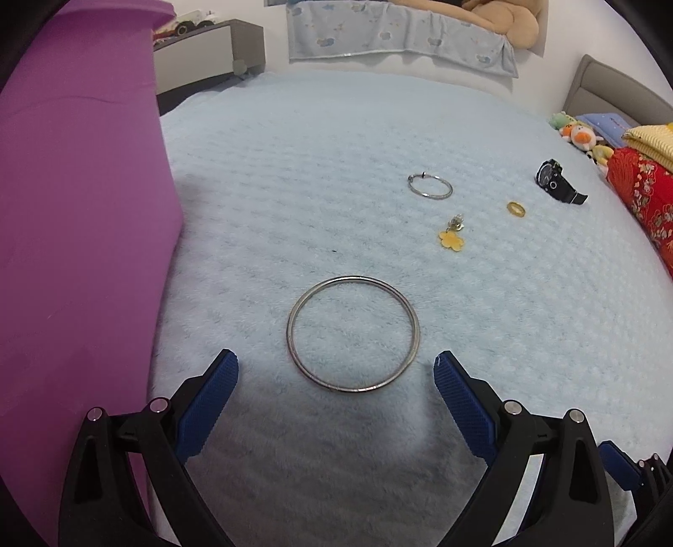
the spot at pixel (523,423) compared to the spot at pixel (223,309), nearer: the spot at pixel (523,423)
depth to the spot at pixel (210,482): 8.2 cm
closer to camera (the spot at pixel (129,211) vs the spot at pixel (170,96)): the spot at pixel (129,211)
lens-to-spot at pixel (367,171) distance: 24.2 cm
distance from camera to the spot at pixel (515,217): 21.1 cm
